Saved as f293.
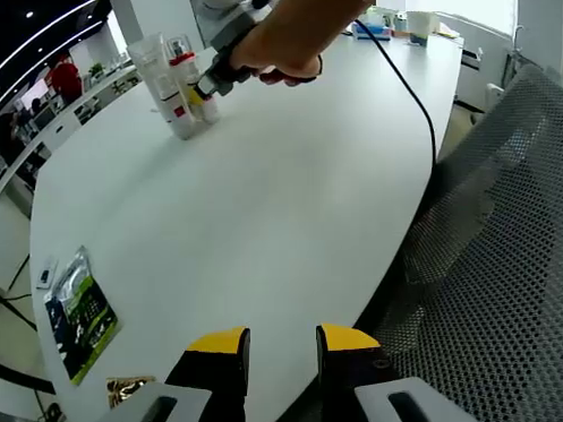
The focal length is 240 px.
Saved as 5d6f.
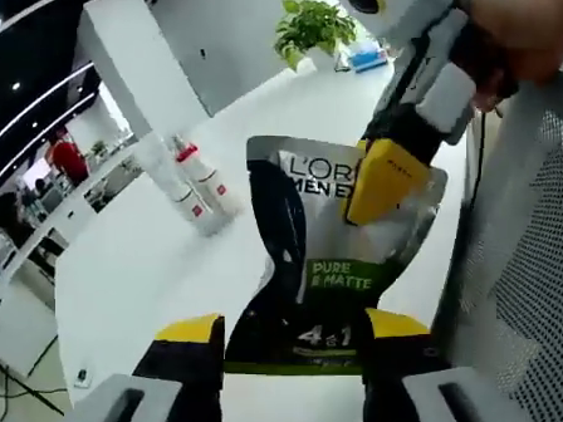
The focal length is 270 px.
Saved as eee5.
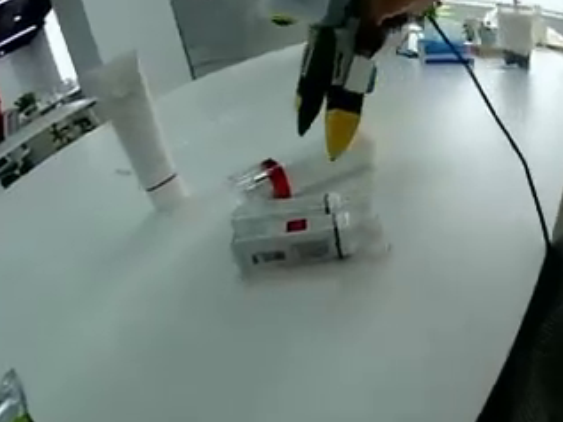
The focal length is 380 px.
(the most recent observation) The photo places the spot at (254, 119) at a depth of 65 cm.
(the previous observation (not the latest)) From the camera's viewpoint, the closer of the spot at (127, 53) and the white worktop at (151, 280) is the white worktop at (151, 280).
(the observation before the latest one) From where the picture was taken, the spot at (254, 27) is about 239 cm away.
